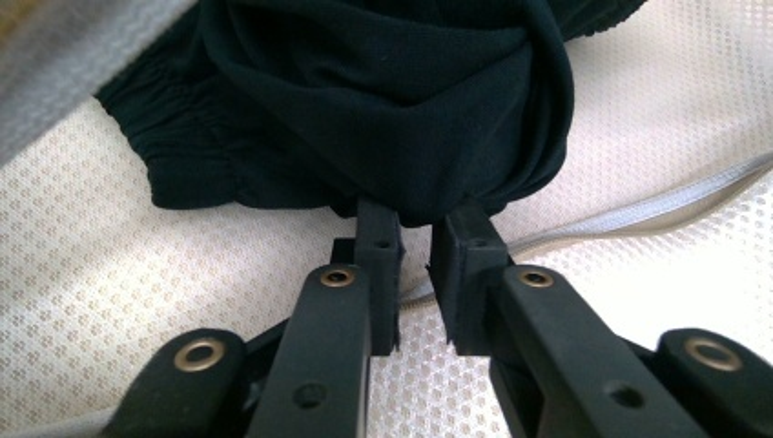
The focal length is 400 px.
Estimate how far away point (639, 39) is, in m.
0.18
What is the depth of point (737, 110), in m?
0.17
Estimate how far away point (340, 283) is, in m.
0.07
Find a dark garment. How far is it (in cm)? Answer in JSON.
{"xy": [299, 104], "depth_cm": 8.2}
